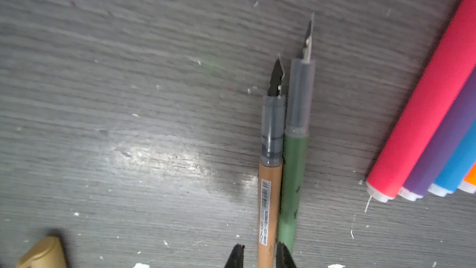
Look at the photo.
Tell me how far the end effector's fingertips are from the brown pen near x=41, y=266. In centimeters, please. Digits only.
12.0
Tell me how far the end effector's fingertips are from the green pen near x=303, y=66. In centimeters, please. Digits only.
8.4
